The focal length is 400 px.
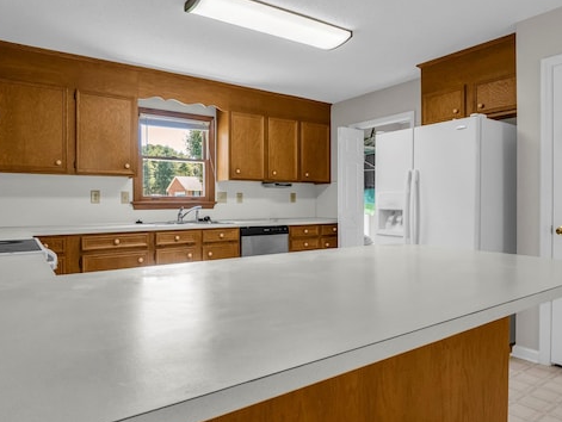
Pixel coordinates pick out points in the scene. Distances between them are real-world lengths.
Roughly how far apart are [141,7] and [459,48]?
2535 mm

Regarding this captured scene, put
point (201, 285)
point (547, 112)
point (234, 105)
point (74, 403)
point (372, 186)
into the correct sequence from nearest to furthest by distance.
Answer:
point (74, 403) < point (201, 285) < point (547, 112) < point (234, 105) < point (372, 186)

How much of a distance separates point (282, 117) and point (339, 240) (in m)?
1.63

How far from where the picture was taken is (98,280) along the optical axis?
1005mm

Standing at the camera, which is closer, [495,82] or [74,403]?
[74,403]

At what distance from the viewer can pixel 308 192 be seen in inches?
211

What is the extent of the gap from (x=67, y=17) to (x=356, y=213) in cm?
366

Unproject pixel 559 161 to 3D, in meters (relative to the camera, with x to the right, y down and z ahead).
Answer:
(1.90, -0.34, 2.77)

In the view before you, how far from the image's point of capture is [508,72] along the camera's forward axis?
3.13 m

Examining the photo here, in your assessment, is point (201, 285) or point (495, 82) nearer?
point (201, 285)

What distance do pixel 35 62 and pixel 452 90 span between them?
3.56 metres

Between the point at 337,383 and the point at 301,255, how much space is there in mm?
575

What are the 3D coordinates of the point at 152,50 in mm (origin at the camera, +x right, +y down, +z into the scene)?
(-1096, -1364, 3322)

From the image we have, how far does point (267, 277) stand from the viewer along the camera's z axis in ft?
3.59

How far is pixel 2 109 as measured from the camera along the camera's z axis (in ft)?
10.2

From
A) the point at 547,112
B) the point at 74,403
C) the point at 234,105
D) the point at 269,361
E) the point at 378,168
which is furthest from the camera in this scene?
the point at 234,105

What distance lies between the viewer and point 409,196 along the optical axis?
3265 millimetres

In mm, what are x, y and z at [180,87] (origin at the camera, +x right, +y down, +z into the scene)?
(-1021, -1257, 3990)

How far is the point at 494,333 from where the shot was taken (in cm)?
146

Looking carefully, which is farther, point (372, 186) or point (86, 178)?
point (372, 186)

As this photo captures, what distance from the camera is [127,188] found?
12.9 feet

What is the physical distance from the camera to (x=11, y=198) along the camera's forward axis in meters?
3.38

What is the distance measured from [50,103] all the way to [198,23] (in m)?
1.49
